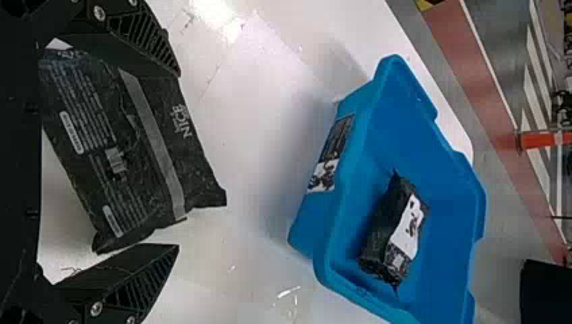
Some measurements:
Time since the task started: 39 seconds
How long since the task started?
It has been 39 seconds since the task started.
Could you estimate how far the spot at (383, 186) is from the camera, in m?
0.397
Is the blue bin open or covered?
Open
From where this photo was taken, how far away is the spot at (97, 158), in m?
0.171
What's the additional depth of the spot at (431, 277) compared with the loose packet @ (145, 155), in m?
0.246
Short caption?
Gripper, dark packages and blue bin
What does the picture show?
A black gripper is around a dark plastic package on a white surface, beside a blue bin with another dark package inside.
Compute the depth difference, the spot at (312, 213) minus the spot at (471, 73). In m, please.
-2.693
